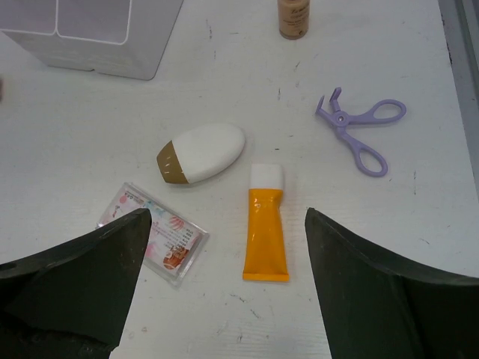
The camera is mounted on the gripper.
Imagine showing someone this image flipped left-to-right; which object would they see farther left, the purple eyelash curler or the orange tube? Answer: The purple eyelash curler.
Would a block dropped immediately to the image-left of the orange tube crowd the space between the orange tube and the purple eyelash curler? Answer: No.
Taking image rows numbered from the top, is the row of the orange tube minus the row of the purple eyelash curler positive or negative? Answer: Positive.
